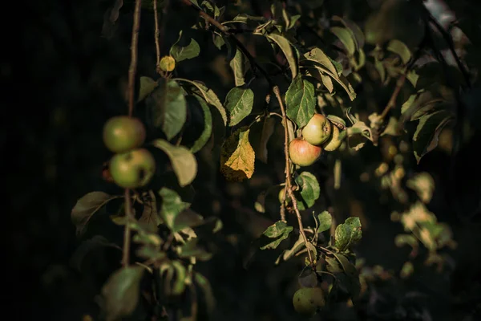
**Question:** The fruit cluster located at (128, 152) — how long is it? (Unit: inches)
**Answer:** Estimated 3.3 in.

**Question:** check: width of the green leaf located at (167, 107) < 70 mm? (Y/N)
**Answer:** Y

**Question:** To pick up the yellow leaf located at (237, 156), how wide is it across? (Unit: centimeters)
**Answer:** 4.8 cm wide.

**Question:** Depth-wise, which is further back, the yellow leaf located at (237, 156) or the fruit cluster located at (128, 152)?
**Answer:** The yellow leaf.

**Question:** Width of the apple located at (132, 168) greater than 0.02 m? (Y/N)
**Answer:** Y

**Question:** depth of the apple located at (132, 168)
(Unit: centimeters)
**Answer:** Roughly 77.9 cm from the viewpoint.

